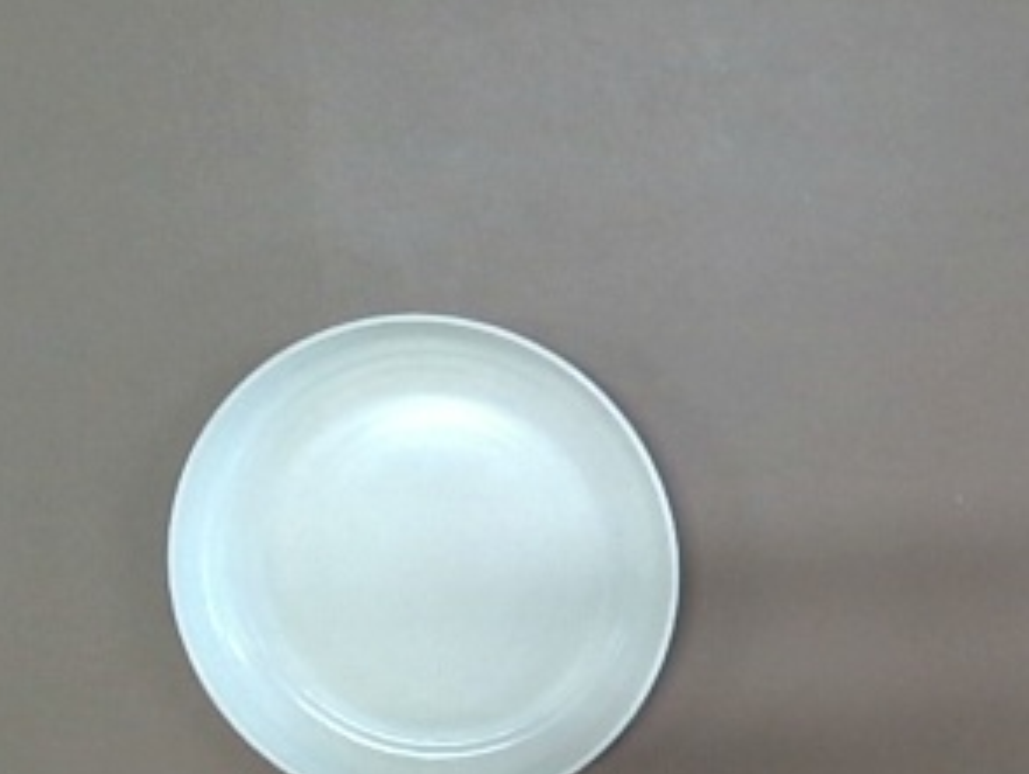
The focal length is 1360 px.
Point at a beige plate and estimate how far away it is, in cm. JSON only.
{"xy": [428, 565], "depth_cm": 54.6}
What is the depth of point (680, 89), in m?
0.517
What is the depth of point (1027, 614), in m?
0.555
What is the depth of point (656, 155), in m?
0.522
